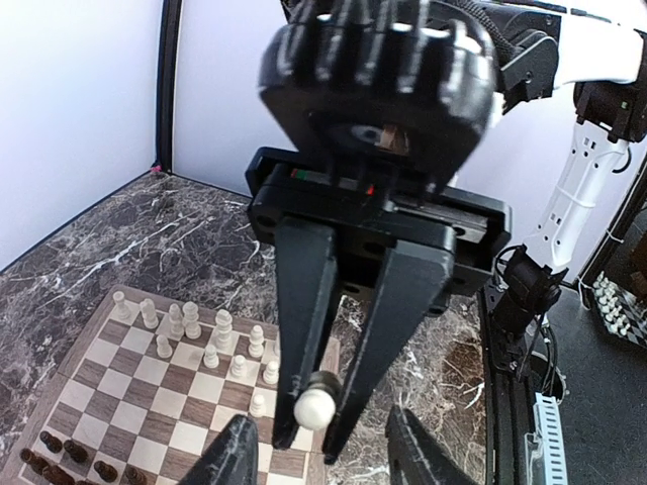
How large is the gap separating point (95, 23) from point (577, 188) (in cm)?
75.8

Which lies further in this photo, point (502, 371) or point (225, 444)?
point (502, 371)

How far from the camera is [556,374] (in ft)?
1.377

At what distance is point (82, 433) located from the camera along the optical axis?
0.236 m

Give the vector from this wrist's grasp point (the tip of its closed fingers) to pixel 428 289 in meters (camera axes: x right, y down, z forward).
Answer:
(0.032, -0.040, 0.010)

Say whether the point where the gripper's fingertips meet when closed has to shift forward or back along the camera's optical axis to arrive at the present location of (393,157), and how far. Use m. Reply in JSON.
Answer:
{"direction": "back", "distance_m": 0.026}

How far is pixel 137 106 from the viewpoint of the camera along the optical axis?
2.056 feet

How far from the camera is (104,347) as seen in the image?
0.317 m

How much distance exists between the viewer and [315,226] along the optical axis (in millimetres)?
113

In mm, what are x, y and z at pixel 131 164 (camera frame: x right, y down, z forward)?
(-400, -175, 674)

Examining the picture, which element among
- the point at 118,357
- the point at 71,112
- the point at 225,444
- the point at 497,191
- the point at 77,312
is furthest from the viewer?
the point at 497,191

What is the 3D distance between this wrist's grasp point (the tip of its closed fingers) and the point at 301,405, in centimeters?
1.0

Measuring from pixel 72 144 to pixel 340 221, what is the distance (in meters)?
0.602

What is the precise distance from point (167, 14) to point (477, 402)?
0.874 metres

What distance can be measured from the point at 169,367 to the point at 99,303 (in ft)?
0.526

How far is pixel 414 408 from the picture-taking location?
36.1 centimetres

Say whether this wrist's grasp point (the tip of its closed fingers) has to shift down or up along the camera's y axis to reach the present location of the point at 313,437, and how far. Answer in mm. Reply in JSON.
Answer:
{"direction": "down", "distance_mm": 127}

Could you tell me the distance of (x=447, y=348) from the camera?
0.447 meters

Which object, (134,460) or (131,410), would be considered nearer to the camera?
(134,460)

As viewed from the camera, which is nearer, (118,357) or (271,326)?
(118,357)

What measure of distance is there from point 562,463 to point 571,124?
21.97 inches

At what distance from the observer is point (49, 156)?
44.8cm

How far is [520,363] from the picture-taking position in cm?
42.8

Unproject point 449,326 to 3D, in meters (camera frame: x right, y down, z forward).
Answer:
(0.200, 0.123, 0.481)

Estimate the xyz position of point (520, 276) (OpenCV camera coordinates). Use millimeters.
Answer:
(282, 44, 420)

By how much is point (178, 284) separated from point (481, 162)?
0.563 meters

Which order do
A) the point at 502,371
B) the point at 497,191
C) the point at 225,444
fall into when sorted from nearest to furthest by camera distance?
the point at 225,444, the point at 502,371, the point at 497,191
